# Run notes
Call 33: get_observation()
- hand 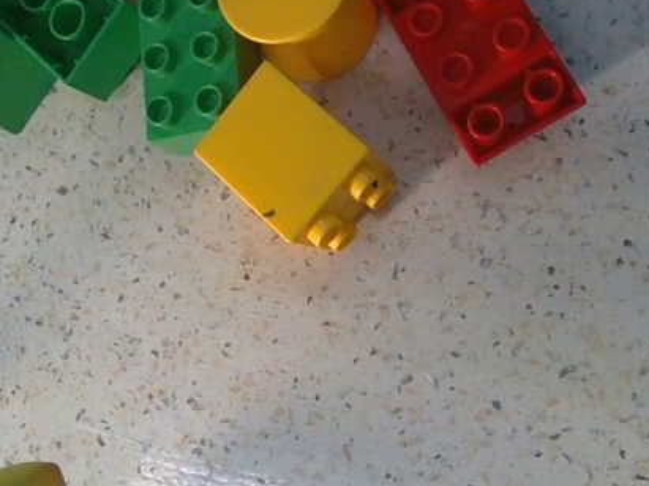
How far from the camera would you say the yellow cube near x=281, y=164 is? It's 15.9 centimetres away.
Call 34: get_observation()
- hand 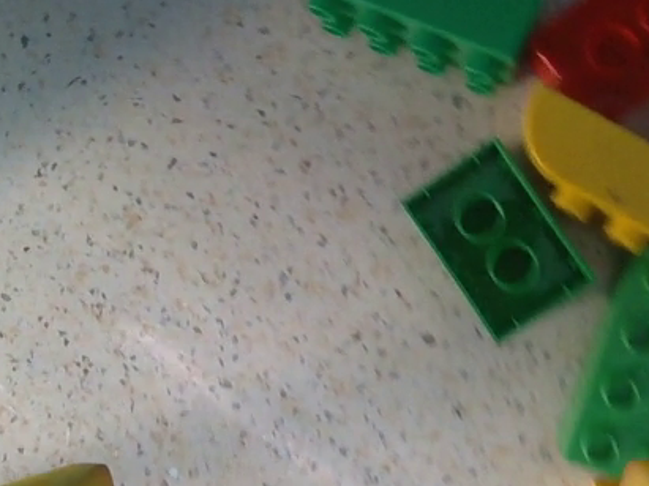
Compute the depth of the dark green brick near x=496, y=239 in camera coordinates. 16.9 centimetres, roughly.
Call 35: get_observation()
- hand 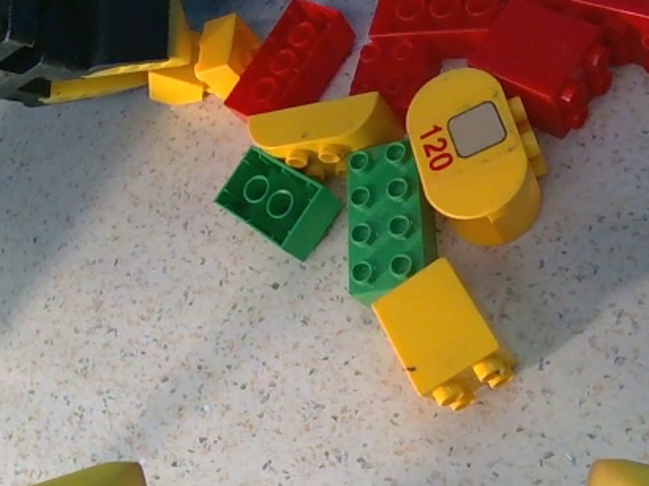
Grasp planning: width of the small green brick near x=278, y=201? Around 3.1 centimetres, I'd say.
